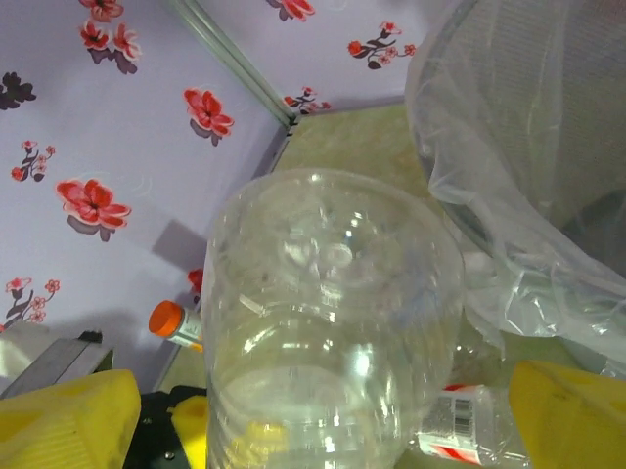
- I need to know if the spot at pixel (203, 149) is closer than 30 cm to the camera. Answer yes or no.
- no
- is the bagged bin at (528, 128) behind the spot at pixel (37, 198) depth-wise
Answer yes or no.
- no
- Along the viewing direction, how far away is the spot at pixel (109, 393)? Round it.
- 8 cm
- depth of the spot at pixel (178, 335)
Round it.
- 56 cm
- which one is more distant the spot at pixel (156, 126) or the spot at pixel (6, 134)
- the spot at pixel (156, 126)
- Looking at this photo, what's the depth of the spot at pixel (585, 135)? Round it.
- 30 cm
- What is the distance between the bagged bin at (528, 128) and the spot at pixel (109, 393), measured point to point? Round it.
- 30 cm
